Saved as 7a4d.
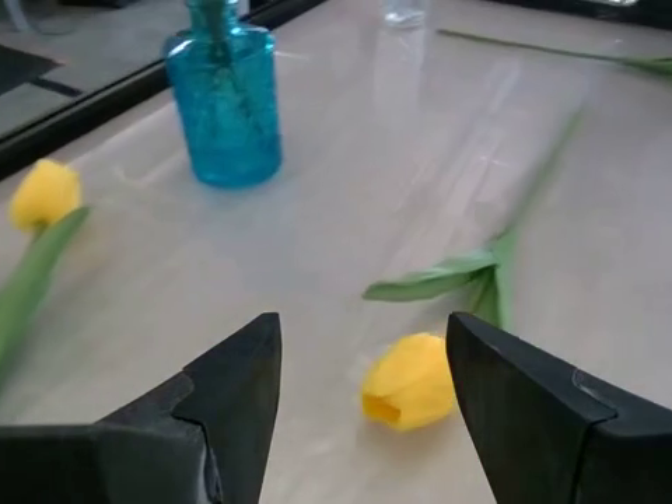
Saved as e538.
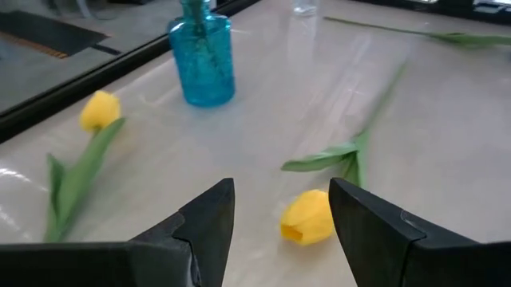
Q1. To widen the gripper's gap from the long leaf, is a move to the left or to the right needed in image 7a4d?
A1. right

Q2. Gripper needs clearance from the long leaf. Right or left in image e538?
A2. right

